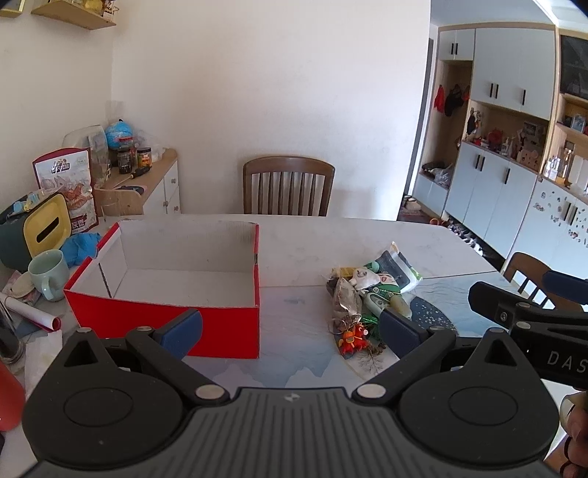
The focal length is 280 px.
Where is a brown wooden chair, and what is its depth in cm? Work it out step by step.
Location: (289, 186)
Opposite edges: (242, 184), (331, 187)
Span in the image = √((331 - 242)² + (187 - 184)²) = 89 px
True span ≈ 44.2 cm
Depth = focal length × true span / span in the image = 280 × 44.2 / 89 = 139.1 cm
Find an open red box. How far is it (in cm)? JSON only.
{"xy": [221, 320], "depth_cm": 31.8}
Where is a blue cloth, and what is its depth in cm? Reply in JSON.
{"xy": [81, 247], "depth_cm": 48.2}
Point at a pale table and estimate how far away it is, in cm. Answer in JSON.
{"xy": [331, 239], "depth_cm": 69.1}
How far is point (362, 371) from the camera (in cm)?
36.3
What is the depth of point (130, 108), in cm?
104.7
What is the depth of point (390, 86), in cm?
122.9
